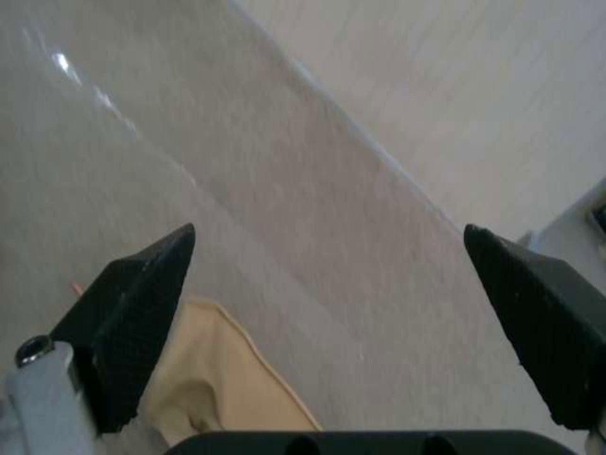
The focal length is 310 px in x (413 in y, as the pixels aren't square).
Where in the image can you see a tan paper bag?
(218, 373)

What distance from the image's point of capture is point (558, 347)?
0.078 m

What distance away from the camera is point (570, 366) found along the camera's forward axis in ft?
0.243

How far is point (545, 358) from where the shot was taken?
0.270ft
